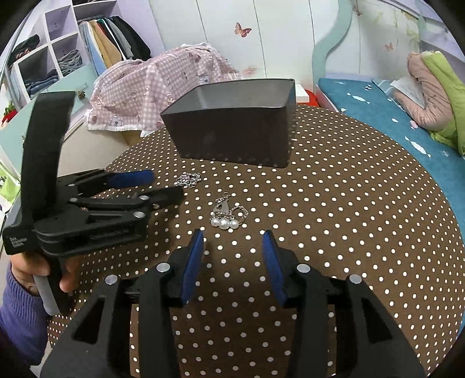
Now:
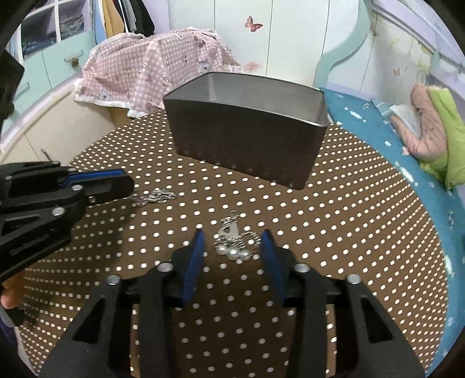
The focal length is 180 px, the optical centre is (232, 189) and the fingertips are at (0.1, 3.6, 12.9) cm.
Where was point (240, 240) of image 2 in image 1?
[231, 214]
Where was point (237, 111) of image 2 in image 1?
[224, 113]
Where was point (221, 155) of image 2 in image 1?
[214, 151]
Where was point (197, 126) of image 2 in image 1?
[191, 132]
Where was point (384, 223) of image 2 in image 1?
[380, 194]
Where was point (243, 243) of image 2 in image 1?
[233, 216]
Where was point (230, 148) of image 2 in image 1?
[222, 145]
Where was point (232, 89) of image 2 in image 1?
[220, 95]
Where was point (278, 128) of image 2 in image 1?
[257, 118]
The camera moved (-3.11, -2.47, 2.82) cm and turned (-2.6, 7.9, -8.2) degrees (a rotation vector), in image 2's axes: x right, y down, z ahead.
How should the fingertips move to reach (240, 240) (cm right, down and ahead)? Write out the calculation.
Match in image 1: (231, 214)
Lens distortion: small
Without the rotation = (231, 214) rotated by (2.6, -7.9, 8.2) degrees = (203, 204)
Parallax in x = 203 - 240 = -37 px
Pixels from centre = 203 - 232 = -29 px
Depth = (focal length * move right - pixels from centre * move ahead) / parallax = (180 * (-3.11) - (-29) * 2.82) / (-37) = (-559.8 - (-81.78)) / (-37) = -478.02 / (-37) = 12.9 cm
Right of the camera = (x - centre x) * depth / focal length = (240 - 232) * 12.9 / 180 = 0.6 cm
Down from the camera = (y - centre y) * depth / focal length = (240 - 189) * 12.9 / 180 = 3.7 cm
Offset = (right, down, depth) - fingertips = (0.6, 3.7, 12.9) - (0.1, 3.6, 12.9) = (0.5, 0.1, 0.0) cm
Between the fingers? yes
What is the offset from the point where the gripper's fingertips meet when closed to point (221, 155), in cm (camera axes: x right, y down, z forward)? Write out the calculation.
Match in image 1: (214, 151)
Lens distortion: small
Without the rotation = (214, 151) rotated by (2.6, -7.9, 8.2) degrees = (195, 137)
Parallax in x = 195 - 221 = -26 px
Pixels from centre = 195 - 232 = -37 px
Depth = (focal length * move right - pixels from centre * move ahead) / parallax = (180 * (-3.11) - (-37) * 2.82) / (-26) = (-559.8 - (-104.34)) / (-26) = -455.46 / (-26) = 17.5 cm
Right of the camera = (x - centre x) * depth / focal length = (221 - 232) * 17.5 / 180 = -1.1 cm
Down from the camera = (y - centre y) * depth / focal length = (155 - 189) * 17.5 / 180 = -3.3 cm
Offset = (right, down, depth) - fingertips = (-1.1, -3.3, 17.5) - (0.1, 3.6, 12.9) = (-1.2, -6.9, 4.6) cm
Between the fingers? no
